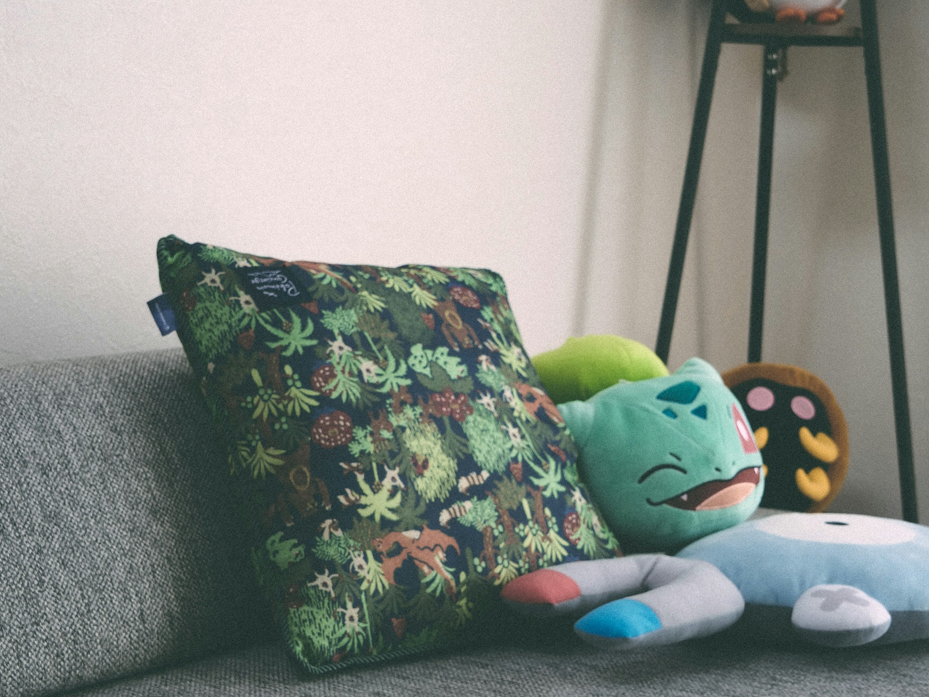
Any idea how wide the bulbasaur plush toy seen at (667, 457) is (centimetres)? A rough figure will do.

21 centimetres

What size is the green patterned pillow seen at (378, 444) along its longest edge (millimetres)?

418 millimetres

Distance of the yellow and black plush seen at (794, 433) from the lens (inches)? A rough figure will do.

87 inches

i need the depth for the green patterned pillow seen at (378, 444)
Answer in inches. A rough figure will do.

62 inches

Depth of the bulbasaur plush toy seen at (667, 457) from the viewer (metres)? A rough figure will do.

1.74 metres

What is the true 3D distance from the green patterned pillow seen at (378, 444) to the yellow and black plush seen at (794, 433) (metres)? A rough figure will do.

0.78 metres

